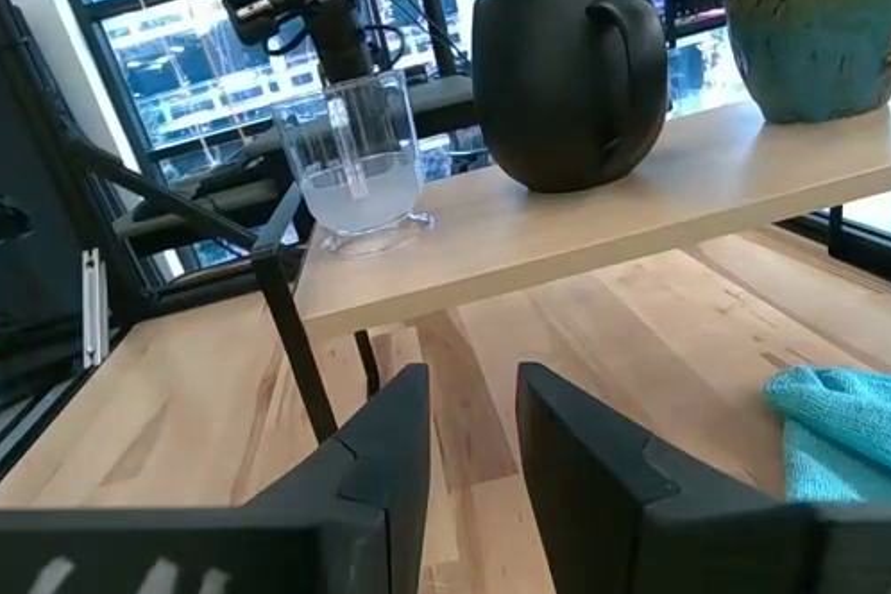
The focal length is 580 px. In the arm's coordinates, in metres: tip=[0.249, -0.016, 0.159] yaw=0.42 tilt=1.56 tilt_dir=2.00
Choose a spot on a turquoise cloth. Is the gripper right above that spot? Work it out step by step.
Turquoise cloth: pixel (884, 432)
Spot straight below the gripper: below the picture
Error right in the picture ≈ 0.176 m
Error up in the picture ≈ 0.134 m
Picture right, in the arm's axes = (cos(yaw), sin(yaw)) = (cos(0.42), sin(0.42)) = (0.913, 0.408)
Picture up, in the arm's axes = (-sin(yaw), cos(yaw)) = (-0.408, 0.913)
Move = error right · picture right + error up · picture up = 0.176 · (0.913, 0.408) + 0.134 · (-0.408, 0.913) = (0.106, 0.194) m
New position = tip + move = (0.249, -0.016) + (0.106, 0.194) = (0.355, 0.178) m
Distance to move = √(0.106² + 0.194²) = 0.221 m
Lined up (within 0.02 m)? 0.221 ≥ 0.02, so no
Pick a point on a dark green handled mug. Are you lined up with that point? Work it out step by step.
Dark green handled mug: pixel (829, 20)
Spot straight below the gripper: below the picture
Error right in the picture ≈ 0.207 m
Error up in the picture ≈ 0.230 m
Picture right, in the arm's axes = (cos(yaw), sin(yaw)) = (cos(0.42), sin(0.42)) = (0.913, 0.408)
Picture up, in the arm's axes = (-sin(yaw), cos(yaw)) = (-0.408, 0.913)
Move = error right · picture right + error up · picture up = 0.207 · (0.913, 0.408) + 0.230 · (-0.408, 0.913) = (0.095, 0.294) m
New position = tip + move = (0.249, -0.016) + (0.095, 0.294) = (0.344, 0.278) m
Distance to move = √(0.095² + 0.294²) = 0.309 m
Lined up (within 0.02 m)? 0.309 ≥ 0.02, so no
